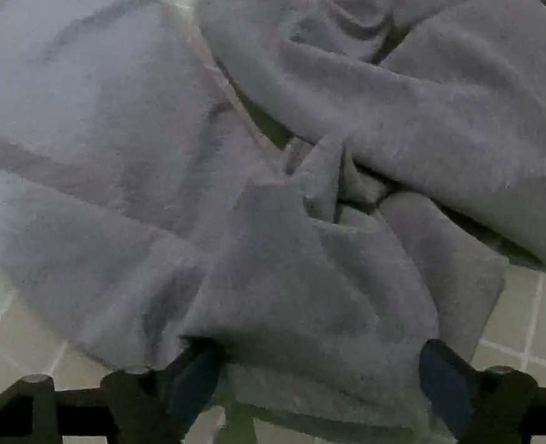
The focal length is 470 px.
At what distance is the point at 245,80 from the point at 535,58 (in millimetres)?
157

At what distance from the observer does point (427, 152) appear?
19.3 cm

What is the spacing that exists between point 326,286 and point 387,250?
3.0 cm

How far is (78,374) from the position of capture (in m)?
0.175

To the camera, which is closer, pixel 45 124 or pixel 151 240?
pixel 151 240

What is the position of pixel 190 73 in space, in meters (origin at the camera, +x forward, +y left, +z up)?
(0.235, 0.045, 0.078)

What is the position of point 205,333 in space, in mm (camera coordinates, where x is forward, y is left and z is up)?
(142, 21, -35)

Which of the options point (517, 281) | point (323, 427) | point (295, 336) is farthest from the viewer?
point (517, 281)

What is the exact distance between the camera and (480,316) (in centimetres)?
16.6

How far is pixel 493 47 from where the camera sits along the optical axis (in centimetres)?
21.3

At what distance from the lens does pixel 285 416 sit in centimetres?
17.1

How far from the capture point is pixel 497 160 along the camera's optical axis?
0.189 m

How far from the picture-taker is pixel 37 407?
80mm

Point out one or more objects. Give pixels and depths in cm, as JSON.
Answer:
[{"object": "grey garment", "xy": [320, 172], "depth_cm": 18.3}]

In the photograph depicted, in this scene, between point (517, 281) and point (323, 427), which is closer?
point (323, 427)

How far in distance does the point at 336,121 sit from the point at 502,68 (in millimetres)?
91

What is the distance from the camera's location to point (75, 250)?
18.6cm

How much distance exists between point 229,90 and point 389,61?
0.280ft
